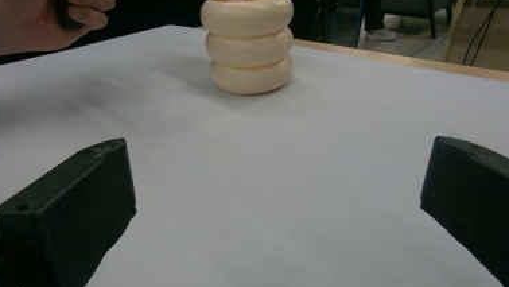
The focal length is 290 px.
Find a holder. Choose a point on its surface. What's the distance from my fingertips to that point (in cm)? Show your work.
Where the fingertips would meet: pixel (279, 176), depth ≈ 11.2 cm
Holder: pixel (248, 42), depth ≈ 30.5 cm
Ahead = object depth − fingertip depth = 30.5 − 11.2 = 19.3 cm
Right of the fingertips ≈ -1.7 cm
Down from the fingertips ≈ -12.5 cm
Distance = √(ahead² + right² + down²) = √(19.3² + (-1.7)² + (-12.5)²) = 23.1 cm
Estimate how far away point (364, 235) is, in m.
0.173
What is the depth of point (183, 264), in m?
0.165
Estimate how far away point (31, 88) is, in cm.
40.7
